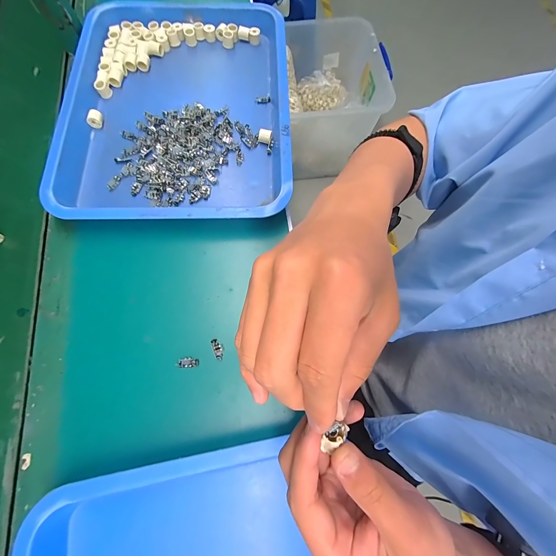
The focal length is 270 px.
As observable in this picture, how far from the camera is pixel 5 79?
1.557 feet

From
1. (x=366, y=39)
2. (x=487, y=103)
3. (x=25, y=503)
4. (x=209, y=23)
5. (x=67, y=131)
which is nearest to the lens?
(x=487, y=103)

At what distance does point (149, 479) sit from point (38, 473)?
0.140 m

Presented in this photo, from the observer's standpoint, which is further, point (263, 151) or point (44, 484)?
point (263, 151)

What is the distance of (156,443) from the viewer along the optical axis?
292 millimetres

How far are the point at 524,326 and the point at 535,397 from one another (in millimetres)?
50

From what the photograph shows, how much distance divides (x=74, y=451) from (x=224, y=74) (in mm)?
621

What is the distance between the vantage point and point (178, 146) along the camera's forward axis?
41.1 cm

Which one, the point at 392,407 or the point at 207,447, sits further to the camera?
the point at 392,407

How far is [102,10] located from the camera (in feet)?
1.510

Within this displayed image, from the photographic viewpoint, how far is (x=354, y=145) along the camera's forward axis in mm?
1107

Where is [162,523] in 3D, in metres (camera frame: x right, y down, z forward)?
(-0.127, 0.271, 0.294)

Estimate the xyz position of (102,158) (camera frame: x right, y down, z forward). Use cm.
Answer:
(-27.0, -18.5, 41.2)

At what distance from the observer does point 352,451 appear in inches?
5.99

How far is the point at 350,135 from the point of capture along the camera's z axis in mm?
1042

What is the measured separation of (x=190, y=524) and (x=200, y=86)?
653 mm

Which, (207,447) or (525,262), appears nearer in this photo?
(525,262)

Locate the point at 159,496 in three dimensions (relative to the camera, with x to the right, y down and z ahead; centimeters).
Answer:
(-13.8, 25.4, 31.0)

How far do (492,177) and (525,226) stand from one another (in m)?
0.048

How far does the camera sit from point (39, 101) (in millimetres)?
462

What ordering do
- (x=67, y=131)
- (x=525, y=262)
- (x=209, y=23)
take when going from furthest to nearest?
(x=209, y=23) > (x=67, y=131) > (x=525, y=262)

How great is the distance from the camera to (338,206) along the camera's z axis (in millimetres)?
174

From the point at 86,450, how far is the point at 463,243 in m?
0.451
